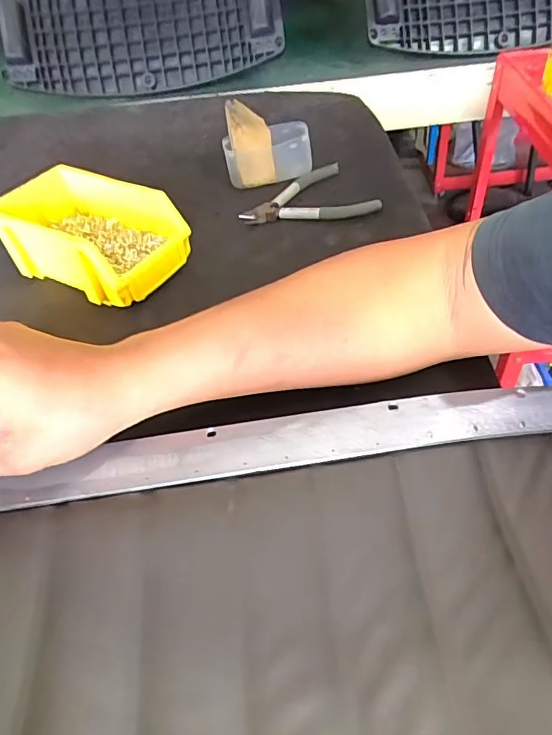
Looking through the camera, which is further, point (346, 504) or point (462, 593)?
point (346, 504)

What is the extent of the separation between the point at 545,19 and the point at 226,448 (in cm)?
106.8

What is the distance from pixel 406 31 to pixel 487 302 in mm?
858

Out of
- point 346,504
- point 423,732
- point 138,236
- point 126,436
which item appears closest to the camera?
point 423,732

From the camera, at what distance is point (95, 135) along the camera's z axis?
2.459 ft

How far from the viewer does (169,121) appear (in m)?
0.793

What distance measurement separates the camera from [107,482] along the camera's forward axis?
0.299 metres

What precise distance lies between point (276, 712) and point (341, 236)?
1.323ft

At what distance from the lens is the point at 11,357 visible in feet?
0.879

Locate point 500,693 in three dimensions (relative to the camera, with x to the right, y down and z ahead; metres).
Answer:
(0.098, 0.143, 0.204)

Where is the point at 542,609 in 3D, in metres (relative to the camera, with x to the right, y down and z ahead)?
(0.129, 0.118, 0.226)

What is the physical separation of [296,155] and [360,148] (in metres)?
0.103

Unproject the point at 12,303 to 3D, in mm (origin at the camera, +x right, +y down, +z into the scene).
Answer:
(-245, -57, 482)

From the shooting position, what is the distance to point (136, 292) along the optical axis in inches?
17.46

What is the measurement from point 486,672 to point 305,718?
0.272ft

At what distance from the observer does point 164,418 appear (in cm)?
32.1

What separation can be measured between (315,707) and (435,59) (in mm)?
1066

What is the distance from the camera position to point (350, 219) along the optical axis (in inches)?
20.58

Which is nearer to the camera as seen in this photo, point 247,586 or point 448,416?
point 247,586

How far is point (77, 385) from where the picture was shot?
0.284 metres

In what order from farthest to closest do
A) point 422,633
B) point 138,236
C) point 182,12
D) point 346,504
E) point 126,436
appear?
1. point 182,12
2. point 138,236
3. point 126,436
4. point 346,504
5. point 422,633

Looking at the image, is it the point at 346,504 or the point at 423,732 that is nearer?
the point at 423,732

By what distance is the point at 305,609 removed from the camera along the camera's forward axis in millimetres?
240
